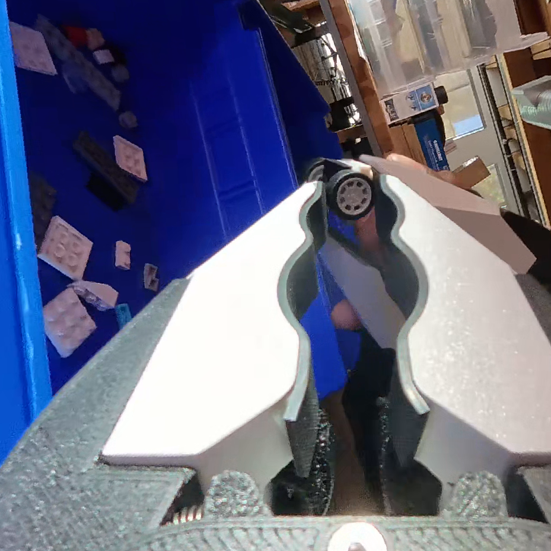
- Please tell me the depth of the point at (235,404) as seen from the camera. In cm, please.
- From the viewpoint of this photo, the point at (235,404) is 7.4 cm away.
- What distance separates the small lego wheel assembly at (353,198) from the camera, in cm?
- From the lens, the small lego wheel assembly at (353,198) is about 13.9 cm away.
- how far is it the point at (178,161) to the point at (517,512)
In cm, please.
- The point at (178,161) and the point at (517,512) sit about 30.6 cm from each other.
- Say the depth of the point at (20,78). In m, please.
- From the viewpoint of this photo, the point at (20,78) is 0.263 m away.
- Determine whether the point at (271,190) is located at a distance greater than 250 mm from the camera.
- yes
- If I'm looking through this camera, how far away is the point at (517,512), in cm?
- The distance between the lens and the point at (517,512) is 6.1 cm.
